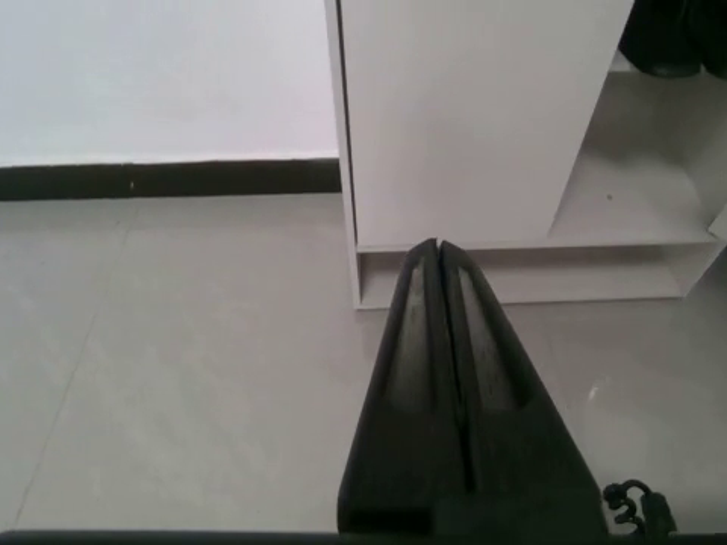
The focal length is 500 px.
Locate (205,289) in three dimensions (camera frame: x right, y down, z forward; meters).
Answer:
(-0.212, 0.024, 0.680)

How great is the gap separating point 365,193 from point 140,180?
435 millimetres

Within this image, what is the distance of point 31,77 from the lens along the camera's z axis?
65.7 cm

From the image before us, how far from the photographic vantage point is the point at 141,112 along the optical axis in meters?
0.692

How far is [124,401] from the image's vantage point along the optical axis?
1.917ft

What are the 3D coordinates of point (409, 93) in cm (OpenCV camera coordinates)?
(4.0, -15.1, 41.6)

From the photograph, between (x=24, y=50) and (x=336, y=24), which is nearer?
(x=336, y=24)

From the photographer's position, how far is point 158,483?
526 mm

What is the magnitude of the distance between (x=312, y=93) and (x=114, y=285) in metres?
0.373

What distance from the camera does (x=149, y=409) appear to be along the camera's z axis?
57.7cm

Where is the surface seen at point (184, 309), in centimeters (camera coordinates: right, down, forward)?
(-23.3, 4.9, 66.1)

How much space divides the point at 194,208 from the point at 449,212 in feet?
1.415

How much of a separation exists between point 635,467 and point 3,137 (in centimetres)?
91.2

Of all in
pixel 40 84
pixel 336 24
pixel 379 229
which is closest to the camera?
pixel 336 24

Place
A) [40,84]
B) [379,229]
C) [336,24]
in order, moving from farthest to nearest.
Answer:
[40,84] → [379,229] → [336,24]

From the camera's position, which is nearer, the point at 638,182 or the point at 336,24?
the point at 336,24

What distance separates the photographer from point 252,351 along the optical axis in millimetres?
619

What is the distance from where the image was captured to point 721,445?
521 millimetres

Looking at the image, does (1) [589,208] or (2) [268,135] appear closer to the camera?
(1) [589,208]

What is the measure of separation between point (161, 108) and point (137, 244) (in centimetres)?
19.4

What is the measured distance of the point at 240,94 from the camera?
0.674 meters

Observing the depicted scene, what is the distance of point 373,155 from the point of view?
462 millimetres

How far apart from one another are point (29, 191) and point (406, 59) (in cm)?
65.7
